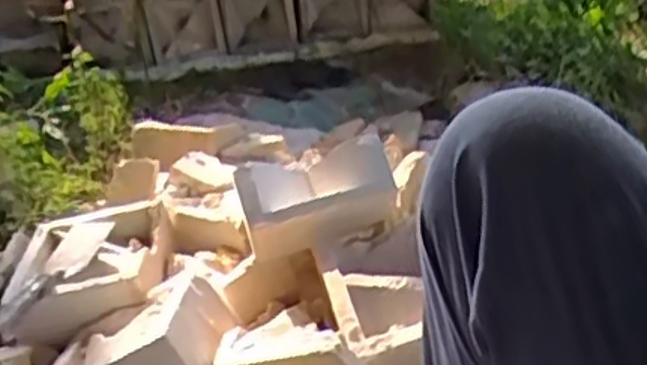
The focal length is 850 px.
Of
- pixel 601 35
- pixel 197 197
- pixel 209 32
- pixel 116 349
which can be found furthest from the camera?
pixel 209 32

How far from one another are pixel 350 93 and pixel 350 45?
54.4 cm

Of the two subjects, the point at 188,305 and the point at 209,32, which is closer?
the point at 188,305

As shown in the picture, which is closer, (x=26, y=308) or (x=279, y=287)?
(x=26, y=308)

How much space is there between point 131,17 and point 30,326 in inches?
70.16

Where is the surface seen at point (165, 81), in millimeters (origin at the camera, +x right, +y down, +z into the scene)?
(-460, -293, 2477)

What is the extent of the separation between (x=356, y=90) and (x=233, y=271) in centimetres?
120.9

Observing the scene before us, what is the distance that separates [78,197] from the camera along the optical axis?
4.895 ft

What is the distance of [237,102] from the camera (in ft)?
7.73

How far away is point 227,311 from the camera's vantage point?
43.99 inches

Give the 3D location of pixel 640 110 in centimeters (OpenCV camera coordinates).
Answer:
(75.0, -17.1, 202.0)

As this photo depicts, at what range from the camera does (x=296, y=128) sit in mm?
2092

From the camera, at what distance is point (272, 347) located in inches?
39.06

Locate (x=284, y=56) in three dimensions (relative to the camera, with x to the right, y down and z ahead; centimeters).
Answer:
(-12.9, -41.6, 280.8)

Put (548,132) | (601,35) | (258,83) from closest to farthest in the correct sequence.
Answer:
1. (548,132)
2. (601,35)
3. (258,83)

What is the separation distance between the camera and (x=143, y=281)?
1.17 meters

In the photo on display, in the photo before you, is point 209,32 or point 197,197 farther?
point 209,32

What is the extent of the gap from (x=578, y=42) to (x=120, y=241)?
1.38 metres

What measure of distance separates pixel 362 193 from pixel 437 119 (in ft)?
3.00

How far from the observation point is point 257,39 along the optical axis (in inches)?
112.70

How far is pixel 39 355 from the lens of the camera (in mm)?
1125

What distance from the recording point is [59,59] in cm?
228.3

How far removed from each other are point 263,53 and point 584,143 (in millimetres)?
2311
